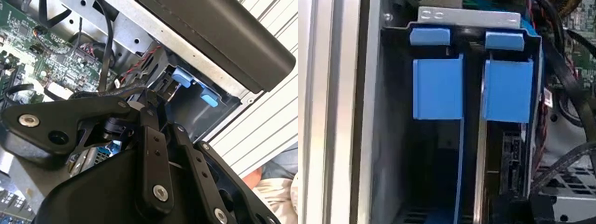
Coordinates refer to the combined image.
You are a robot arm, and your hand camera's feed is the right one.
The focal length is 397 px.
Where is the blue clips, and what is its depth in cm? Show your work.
Location: (510, 91)
Endpoints: (506, 121), (509, 61)
Apparent size = √((509 − 506)² + (121 − 61)²) = 60 px
Actual size ≈ 2.6 cm
Depth = focal length × actual size ÷ apparent size = 397 × 2.6 ÷ 60 = 17.2 cm
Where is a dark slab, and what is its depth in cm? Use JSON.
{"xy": [497, 149], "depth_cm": 17.7}
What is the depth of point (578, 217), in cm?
22.9
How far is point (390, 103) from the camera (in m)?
0.189
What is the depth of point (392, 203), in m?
0.220
